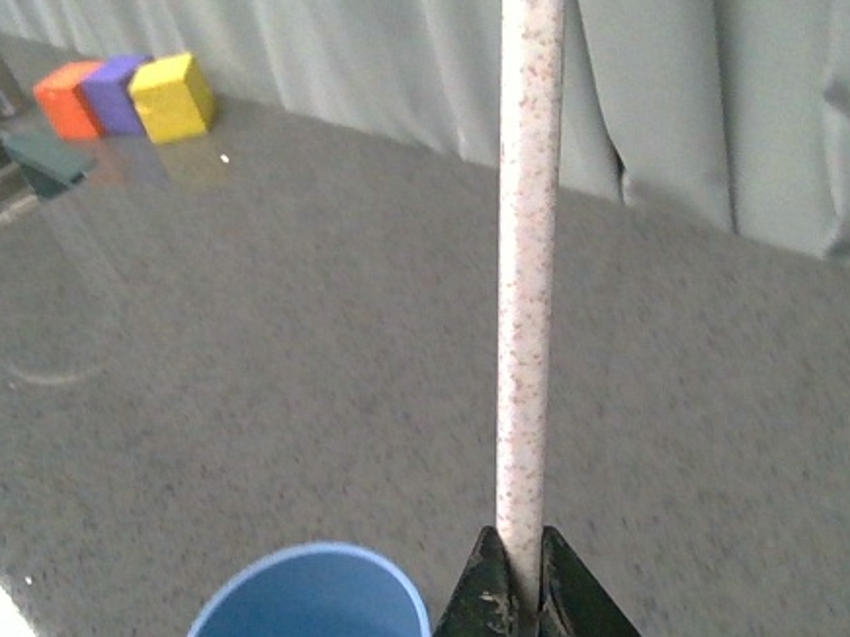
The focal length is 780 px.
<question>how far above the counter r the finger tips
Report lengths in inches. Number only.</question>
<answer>8.6</answer>
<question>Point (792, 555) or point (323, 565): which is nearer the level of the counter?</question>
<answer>point (792, 555)</answer>
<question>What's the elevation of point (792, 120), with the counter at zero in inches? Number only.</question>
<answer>2.9</answer>
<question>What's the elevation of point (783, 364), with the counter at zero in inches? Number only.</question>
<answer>0.0</answer>
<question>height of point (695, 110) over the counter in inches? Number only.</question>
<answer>3.1</answer>
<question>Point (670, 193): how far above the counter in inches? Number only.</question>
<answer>0.8</answer>
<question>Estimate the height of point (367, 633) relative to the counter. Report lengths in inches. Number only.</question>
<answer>2.7</answer>
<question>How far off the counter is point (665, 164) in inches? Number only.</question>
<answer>1.7</answer>
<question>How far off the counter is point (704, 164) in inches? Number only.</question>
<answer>1.7</answer>
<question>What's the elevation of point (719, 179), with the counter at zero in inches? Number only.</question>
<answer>1.2</answer>
